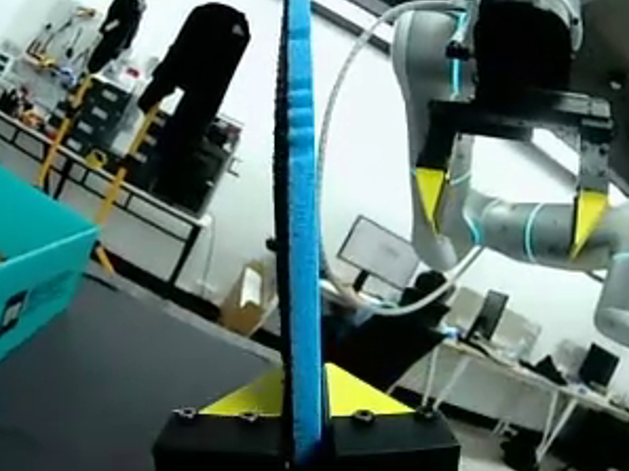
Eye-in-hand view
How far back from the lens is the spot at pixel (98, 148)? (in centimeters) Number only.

264.5

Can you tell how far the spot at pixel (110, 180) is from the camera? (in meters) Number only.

2.526

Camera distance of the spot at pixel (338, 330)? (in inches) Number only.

105.9

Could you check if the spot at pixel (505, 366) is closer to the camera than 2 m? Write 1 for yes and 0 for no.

0

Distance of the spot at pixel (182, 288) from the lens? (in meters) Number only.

3.248

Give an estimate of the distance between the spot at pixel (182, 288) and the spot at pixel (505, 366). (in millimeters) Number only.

2549

